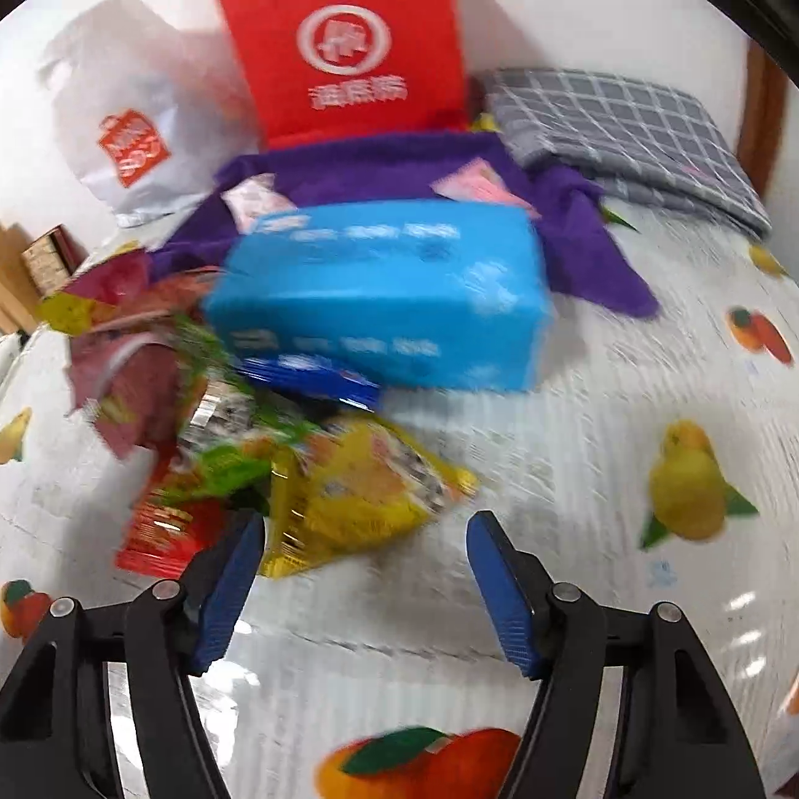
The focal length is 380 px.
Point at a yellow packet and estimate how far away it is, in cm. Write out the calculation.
Pixel: (358, 484)
Edges: (333, 422), (374, 545)
Size in pixels = sqrt((374 - 333)^2 + (545 - 422)^2) = 130 px
Physical size ≈ 4.8 cm
Distance from the camera = focal length * physical size / size in pixels = 380 * 4.8 / 130 = 14.0 cm
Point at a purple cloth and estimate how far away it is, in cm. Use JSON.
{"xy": [396, 165], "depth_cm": 32.9}
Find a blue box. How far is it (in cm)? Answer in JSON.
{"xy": [417, 292], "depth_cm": 14.1}
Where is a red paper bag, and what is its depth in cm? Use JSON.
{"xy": [303, 98], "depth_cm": 29.4}
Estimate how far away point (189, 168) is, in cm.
34.2
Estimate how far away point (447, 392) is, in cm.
18.2
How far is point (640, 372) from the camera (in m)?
0.167
